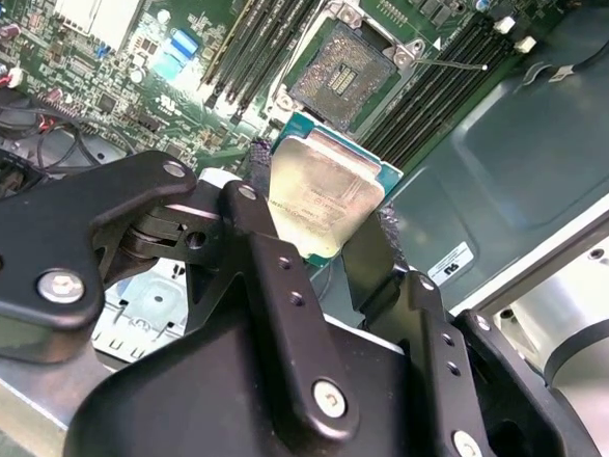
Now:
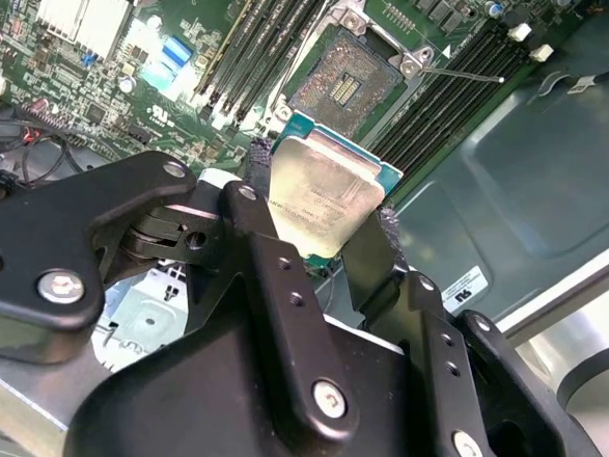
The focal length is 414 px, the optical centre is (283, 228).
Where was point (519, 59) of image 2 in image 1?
[504, 51]
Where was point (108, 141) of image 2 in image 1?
[118, 129]
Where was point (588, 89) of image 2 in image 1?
[567, 78]
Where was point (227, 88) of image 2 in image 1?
[231, 79]
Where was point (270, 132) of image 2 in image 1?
[271, 120]
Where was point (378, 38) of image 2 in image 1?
[372, 31]
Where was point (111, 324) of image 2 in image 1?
[121, 302]
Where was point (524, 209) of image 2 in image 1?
[507, 188]
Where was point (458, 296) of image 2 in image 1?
[446, 270]
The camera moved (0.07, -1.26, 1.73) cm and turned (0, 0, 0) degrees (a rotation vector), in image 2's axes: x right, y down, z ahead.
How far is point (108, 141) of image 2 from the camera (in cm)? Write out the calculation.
Match in image 1: (118, 129)
Lens distortion: small
Without the rotation = (118, 129) rotated by (0, 0, 0) degrees = (118, 129)
Disparity in y = 129 - 141 = -12 px
Pixels from centre = 129 - 228 = -99 px
Depth = (focal length × move down - pixels from centre × move ahead) / disparity = (414 × (-1.26) - (-99) × 1.73) / (-12) = (-521.64 - (-171.27)) / (-12) = -350.37 / (-12) = 29.2 cm
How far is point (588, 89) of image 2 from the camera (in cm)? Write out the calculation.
Match in image 1: (567, 78)
Lens distortion: small
Without the rotation = (567, 78) rotated by (0, 0, 0) degrees = (567, 78)
Disparity in x = 567 - 588 = -21 px
Pixels from centre = 567 - 283 = 284 px
Depth = (focal length × move right - pixels from centre × move ahead) / disparity = (414 × 0.07 - 284 × 1.73) / (-21) = (28.98 - 491.32) / (-21) = -462.34 / (-21) = 22.0 cm
